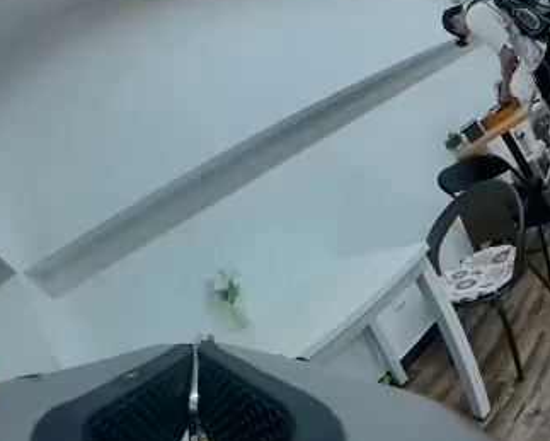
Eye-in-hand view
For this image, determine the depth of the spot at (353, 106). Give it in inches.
66.5 in.
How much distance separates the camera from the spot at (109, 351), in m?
0.968 m.
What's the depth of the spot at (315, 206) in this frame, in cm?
142.2 cm.
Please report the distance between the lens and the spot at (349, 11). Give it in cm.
180.1 cm.
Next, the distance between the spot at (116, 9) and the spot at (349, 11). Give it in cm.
181.9 cm.
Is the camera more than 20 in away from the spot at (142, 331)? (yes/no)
Yes.
